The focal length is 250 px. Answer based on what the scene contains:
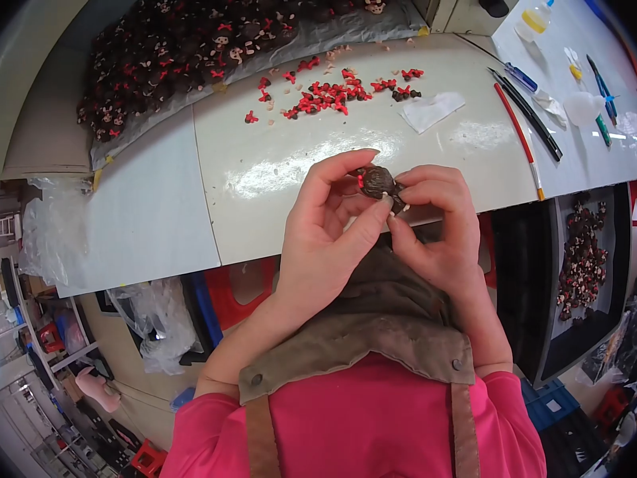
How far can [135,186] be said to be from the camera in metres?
0.275

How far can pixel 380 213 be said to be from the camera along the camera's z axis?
175 millimetres

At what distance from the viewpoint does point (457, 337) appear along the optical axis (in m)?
0.225

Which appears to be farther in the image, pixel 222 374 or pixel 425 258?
pixel 222 374

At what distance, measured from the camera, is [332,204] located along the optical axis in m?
0.214

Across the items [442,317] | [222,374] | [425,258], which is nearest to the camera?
[425,258]

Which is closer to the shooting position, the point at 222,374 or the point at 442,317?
the point at 222,374

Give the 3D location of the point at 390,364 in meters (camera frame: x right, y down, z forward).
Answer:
(0.059, 0.101, 0.175)

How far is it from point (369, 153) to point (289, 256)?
0.320ft

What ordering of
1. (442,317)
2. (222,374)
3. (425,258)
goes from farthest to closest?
(442,317) > (222,374) > (425,258)

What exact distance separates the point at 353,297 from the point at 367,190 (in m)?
0.199

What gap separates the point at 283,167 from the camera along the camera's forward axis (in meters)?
0.245

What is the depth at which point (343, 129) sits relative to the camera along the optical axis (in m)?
0.230

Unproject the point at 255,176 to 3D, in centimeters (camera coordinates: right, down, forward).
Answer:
(-6.7, -6.7, 25.0)

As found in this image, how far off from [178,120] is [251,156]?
0.417ft

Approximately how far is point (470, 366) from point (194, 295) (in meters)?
0.584

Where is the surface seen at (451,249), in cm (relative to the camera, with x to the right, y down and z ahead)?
(10.3, 0.7, 16.9)

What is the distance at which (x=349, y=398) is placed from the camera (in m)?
0.168

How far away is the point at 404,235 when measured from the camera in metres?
0.185

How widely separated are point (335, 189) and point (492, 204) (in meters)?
0.177

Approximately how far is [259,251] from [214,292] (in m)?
0.456

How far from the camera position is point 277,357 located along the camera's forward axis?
8.32 inches
